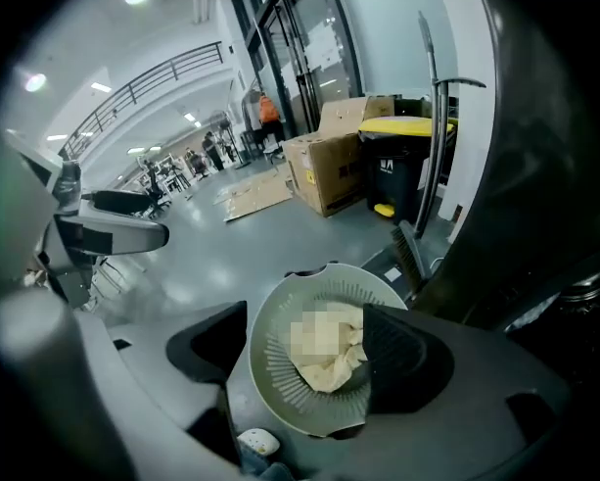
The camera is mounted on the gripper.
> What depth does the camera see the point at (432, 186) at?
That's 0.323 meters.
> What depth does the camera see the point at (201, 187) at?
That's 2.904 meters.
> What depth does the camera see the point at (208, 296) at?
That's 0.762 meters.
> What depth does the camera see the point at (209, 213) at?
That's 1.616 meters.
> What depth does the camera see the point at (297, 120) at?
That's 2.086 meters.
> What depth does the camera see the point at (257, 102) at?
That's 2.024 meters.
